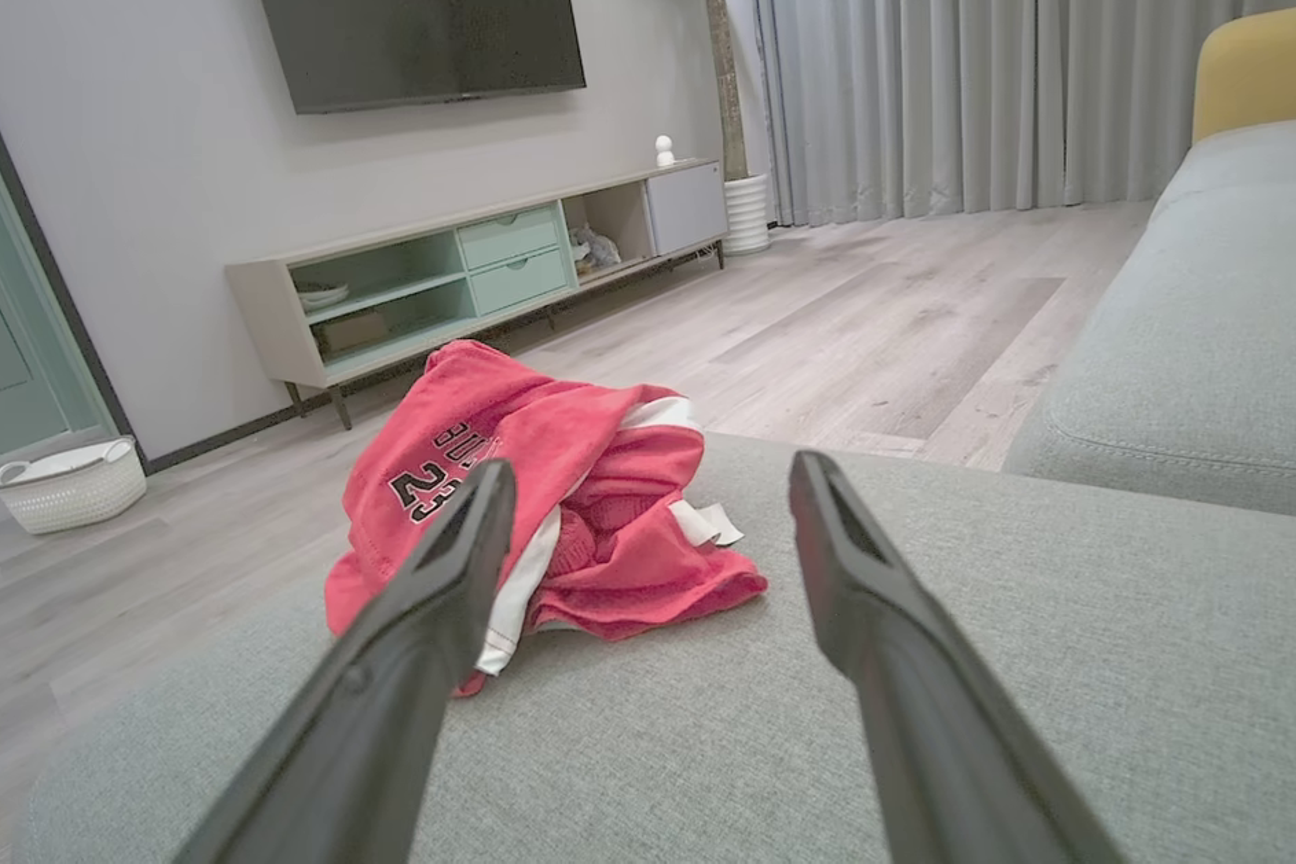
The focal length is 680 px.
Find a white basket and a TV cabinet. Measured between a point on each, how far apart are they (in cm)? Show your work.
White basket: at (72, 481), depth ≈ 161.8 cm
TV cabinet: at (477, 275), depth ≈ 221.7 cm
Difference across the image ≈ 105.6 cm
Depth difference = 221.7 - 161.8 = 59.9 cm
Distance = √(difference across the image² + depth difference²) = √(105.6² + 59.9²) = 121.4 cm
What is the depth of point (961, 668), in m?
0.07
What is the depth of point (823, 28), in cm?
350.6
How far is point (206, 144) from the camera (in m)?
1.91
